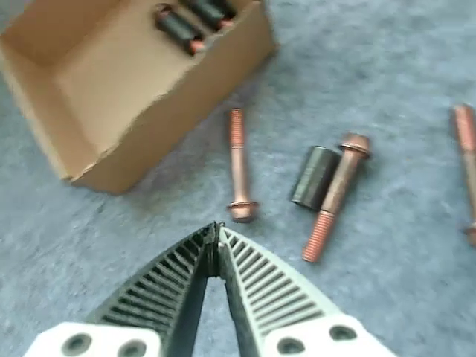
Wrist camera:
Give your best guess for how wide the black sleeve at (314, 177) is.
It measures about 1.7 cm.

How far is the loose copper bolt at (238, 162) located from the black sleeve at (314, 177)?
My estimate is 4.8 cm.

Please estimate the real-world length of the black sleeve at (314, 177), taking its longest visible dimension.
That's around 3.4 cm.

How far does the black sleeve at (314, 177) lie from the point of view of this shot?
Roughly 18.3 cm from the viewpoint.

